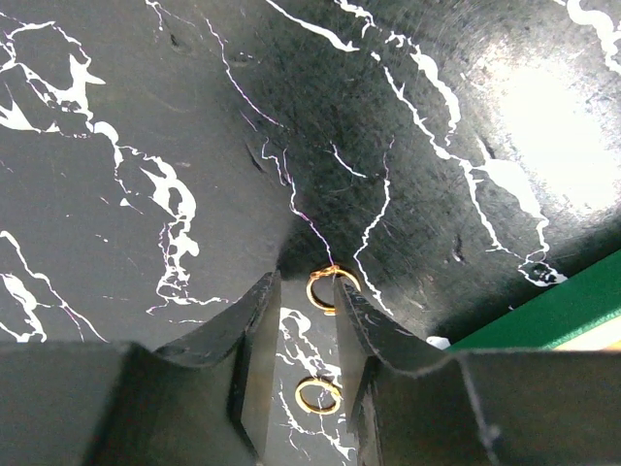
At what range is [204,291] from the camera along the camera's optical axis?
0.544ft

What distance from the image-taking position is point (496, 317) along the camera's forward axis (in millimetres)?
146

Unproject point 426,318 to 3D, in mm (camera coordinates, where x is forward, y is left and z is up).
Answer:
(151, -46, -33)

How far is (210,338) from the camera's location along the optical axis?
0.08 metres

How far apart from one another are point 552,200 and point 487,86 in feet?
0.14

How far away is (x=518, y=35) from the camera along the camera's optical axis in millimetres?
110

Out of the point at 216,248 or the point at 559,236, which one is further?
the point at 216,248

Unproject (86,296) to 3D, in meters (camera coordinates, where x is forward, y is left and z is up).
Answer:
(0.179, 0.108, -0.029)

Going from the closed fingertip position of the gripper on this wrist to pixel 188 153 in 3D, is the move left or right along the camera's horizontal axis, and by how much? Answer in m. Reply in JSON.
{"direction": "left", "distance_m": 0.044}

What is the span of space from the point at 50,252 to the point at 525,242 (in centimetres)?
20.0

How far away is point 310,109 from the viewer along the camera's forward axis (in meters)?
0.13

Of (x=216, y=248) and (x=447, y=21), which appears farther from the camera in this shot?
(x=216, y=248)

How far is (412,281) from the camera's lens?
0.15m

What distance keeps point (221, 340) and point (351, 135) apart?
0.265 feet

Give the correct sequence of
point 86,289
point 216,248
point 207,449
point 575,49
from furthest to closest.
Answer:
point 86,289, point 216,248, point 575,49, point 207,449

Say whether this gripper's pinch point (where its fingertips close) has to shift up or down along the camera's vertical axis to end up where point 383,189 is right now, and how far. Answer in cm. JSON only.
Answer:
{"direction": "up", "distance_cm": 3.6}

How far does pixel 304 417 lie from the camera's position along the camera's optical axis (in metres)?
0.18

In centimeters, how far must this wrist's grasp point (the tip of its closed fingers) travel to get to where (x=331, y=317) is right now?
2.1

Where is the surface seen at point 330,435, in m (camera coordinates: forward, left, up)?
(0.186, -0.009, -0.098)

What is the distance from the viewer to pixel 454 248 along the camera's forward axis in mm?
138

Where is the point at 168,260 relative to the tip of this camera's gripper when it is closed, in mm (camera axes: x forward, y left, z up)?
(14, 60, 9)

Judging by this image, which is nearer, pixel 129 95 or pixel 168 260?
pixel 129 95

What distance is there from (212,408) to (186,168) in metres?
0.11

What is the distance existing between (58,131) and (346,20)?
118 mm

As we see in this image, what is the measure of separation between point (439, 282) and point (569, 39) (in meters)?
0.09

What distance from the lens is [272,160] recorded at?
5.41 inches

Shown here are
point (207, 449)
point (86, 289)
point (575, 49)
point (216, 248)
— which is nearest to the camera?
point (207, 449)
